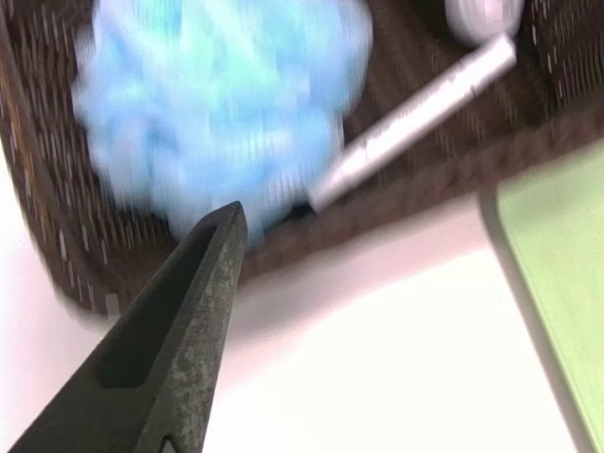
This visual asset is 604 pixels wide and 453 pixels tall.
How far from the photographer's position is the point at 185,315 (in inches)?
3.59

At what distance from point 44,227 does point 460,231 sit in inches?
8.30

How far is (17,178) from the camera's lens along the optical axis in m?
0.262

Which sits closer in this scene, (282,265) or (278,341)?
(282,265)

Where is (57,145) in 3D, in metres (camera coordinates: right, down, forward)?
(-0.113, -0.038, 0.276)

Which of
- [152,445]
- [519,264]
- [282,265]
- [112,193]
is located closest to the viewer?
[152,445]

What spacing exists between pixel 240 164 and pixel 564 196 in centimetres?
18.8

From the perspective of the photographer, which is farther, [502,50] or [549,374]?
[502,50]

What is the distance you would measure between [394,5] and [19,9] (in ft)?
0.675

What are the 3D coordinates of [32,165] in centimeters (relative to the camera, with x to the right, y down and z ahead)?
(-11.7, -2.7, 26.0)

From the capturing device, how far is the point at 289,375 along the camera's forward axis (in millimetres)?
315

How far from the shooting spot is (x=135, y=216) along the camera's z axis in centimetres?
28.7

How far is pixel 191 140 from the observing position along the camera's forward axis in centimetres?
22.9

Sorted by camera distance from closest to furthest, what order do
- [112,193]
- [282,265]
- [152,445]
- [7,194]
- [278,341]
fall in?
[152,445], [282,265], [112,193], [278,341], [7,194]

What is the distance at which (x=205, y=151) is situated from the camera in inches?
9.04

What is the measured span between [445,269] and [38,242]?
204 millimetres

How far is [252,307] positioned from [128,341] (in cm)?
24.5

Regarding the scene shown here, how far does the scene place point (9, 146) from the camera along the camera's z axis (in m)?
0.266

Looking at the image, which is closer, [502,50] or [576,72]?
[576,72]

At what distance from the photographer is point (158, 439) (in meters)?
0.076

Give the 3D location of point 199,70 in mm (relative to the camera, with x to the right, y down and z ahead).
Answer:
(-40, -62, 227)

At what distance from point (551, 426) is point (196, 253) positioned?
248mm

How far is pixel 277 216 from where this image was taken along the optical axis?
25.6 centimetres
